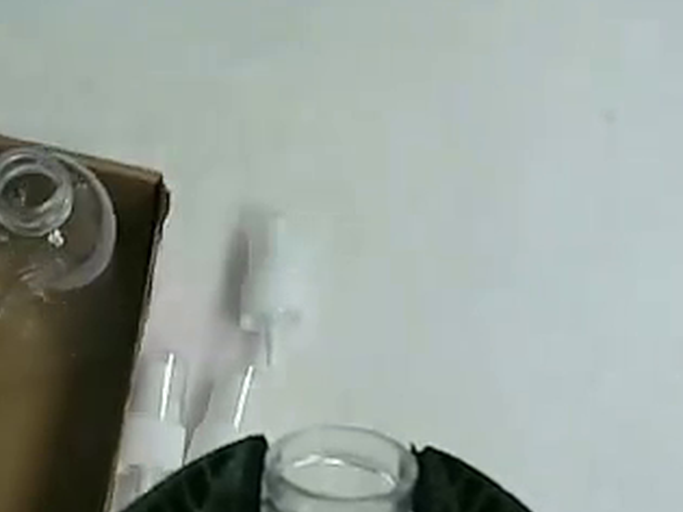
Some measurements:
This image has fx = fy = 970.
> Which object lies further away from the lens, pixel x=428, y=120 or pixel x=382, y=428?
Between pixel x=428, y=120 and pixel x=382, y=428, the greater distance from the camera belongs to pixel x=428, y=120.
> Which object lies further away from the lens, pixel x=176, y=87 or pixel x=111, y=228?
Between pixel x=176, y=87 and pixel x=111, y=228, the greater distance from the camera belongs to pixel x=176, y=87.
> Work out how far pixel x=274, y=118 is from the camera's viewpoint.
From where the picture was taken, pixel x=274, y=118 is about 40.9 cm away.
> Estimate how far from the lens pixel x=224, y=176 is.
Relative to the camera, pixel x=224, y=176 sits at a depth of 39.0 cm.
> What's the distance from my viewpoint to pixel x=391, y=374?
Seen from the camera, pixel x=391, y=374 lies at a depth of 36.5 cm.
